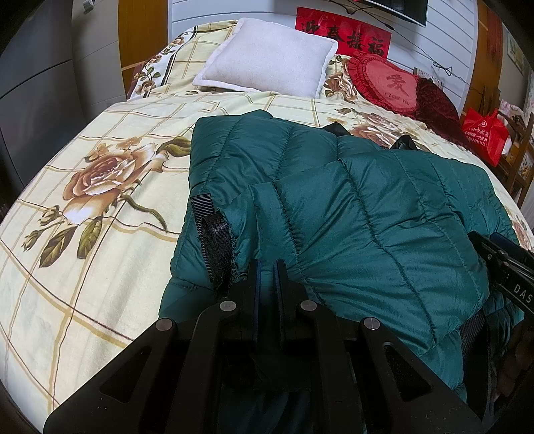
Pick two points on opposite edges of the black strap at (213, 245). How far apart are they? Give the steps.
Real span ≈ 1.7 cm
Edges: (201, 248), (231, 242)
Span in pixels = √((231 − 201)² + (248 − 242)²) = 31 px
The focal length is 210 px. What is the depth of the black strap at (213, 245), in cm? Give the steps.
Depth = focal length × real span / span in pixels = 210 × 1.7 / 31 = 11.5 cm
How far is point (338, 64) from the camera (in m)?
0.687
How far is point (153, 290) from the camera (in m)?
0.126
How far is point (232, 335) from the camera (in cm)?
6.3
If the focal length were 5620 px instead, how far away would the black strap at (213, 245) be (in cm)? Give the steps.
Depth = focal length × real span / span in pixels = 5620 × 1.7 / 31 = 308.2 cm
